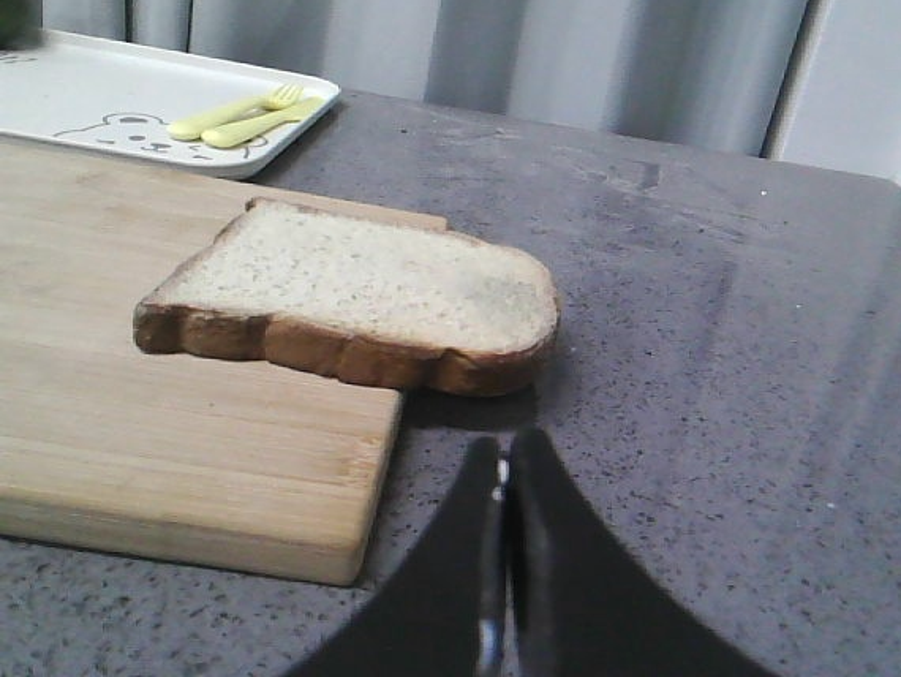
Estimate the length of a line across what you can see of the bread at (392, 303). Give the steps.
True span ≈ 13.7 cm
Edge pixels: (174, 270), (557, 329)
Span in the image = √((557 - 174)² + (329 - 270)²) = 388 px
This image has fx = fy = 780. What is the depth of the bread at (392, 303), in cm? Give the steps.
Depth = focal length · true span / span in the image = 780 · 13.7 / 388 = 27.5 cm
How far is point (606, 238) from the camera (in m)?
0.47
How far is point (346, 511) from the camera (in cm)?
20.4
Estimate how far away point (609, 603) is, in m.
0.07
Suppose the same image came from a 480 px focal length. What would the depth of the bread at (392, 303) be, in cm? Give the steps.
Depth = focal length · true span / span in the image = 480 · 13.7 / 388 = 16.9 cm
